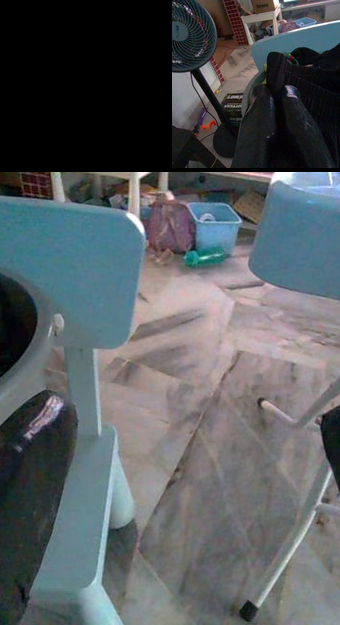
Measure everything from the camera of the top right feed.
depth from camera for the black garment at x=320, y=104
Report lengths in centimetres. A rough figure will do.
11 cm

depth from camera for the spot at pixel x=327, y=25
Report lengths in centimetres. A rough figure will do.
42 cm

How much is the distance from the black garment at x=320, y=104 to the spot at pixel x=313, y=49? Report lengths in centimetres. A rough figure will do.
38 cm

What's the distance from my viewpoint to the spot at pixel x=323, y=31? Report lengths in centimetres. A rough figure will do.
42 cm

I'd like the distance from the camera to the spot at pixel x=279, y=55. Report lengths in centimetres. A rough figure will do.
10 cm

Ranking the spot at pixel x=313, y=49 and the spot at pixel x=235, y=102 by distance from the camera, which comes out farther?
the spot at pixel x=235, y=102

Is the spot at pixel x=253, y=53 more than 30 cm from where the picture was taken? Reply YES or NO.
YES

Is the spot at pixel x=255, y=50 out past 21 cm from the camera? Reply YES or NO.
YES

